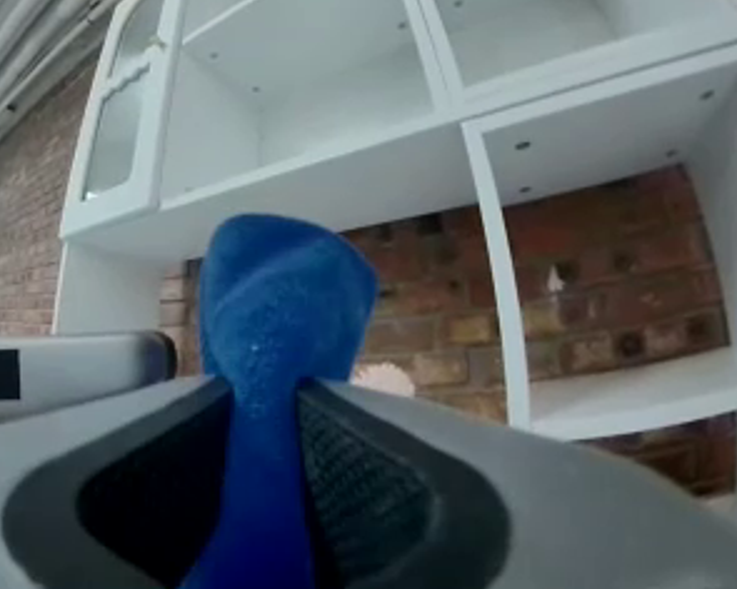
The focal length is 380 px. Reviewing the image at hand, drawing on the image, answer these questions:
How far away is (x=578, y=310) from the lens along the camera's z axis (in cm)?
55.7

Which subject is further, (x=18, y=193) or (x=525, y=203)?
(x=18, y=193)

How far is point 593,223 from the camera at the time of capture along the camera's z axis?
55.2cm

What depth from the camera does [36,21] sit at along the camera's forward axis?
3.703 ft

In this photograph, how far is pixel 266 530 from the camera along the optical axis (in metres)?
0.109

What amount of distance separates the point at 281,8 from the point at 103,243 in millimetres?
542

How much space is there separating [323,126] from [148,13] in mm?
472

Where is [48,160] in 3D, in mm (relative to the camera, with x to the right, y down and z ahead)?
(-1511, -566, 1302)

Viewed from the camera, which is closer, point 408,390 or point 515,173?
point 408,390

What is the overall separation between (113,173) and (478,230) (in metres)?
0.619

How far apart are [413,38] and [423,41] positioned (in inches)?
12.42

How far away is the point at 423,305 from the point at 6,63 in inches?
104.82

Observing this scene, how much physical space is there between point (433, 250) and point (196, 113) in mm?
467

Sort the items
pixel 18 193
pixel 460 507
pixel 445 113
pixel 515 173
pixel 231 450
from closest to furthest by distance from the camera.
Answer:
pixel 460 507 → pixel 231 450 → pixel 445 113 → pixel 515 173 → pixel 18 193

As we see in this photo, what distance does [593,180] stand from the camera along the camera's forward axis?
1.506 ft

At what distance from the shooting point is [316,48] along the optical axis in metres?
0.571

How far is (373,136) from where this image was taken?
349 millimetres

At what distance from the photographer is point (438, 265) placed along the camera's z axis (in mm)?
637

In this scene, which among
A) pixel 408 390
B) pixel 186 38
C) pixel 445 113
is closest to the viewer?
pixel 445 113

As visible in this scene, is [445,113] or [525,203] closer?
[445,113]

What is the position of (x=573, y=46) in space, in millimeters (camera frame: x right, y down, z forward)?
(340, -354, 492)

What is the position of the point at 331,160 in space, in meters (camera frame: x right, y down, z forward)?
(-0.035, -0.136, 0.373)

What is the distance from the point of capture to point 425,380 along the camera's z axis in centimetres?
63.1
